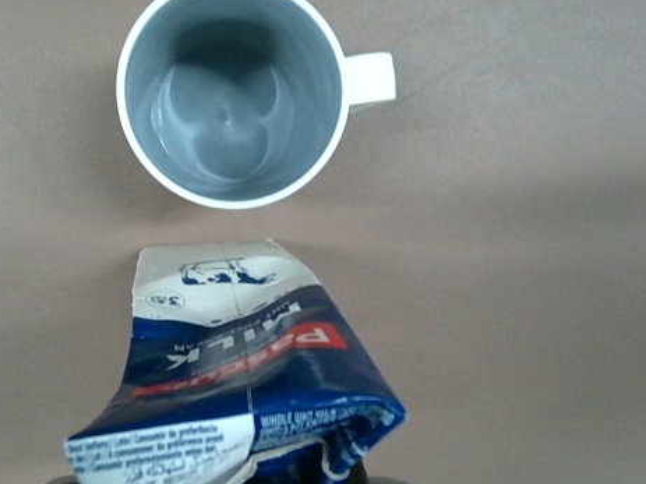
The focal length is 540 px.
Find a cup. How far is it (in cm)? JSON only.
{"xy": [233, 89], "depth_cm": 26.9}
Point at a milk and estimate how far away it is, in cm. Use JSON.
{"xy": [242, 361], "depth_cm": 12.8}
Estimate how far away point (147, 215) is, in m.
0.284
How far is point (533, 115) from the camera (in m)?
0.299
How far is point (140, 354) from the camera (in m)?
0.141
